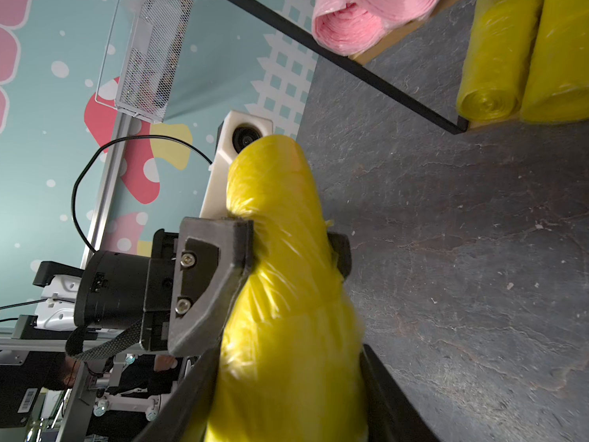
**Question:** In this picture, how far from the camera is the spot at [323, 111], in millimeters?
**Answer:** 640 millimeters

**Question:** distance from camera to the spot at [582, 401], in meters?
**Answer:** 0.201 meters

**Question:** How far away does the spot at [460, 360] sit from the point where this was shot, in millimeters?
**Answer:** 273 millimeters

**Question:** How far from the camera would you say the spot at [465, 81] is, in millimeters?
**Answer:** 264 millimeters

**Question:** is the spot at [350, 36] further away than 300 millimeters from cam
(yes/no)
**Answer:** no

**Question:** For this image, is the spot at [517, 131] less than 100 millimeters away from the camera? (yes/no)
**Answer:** no

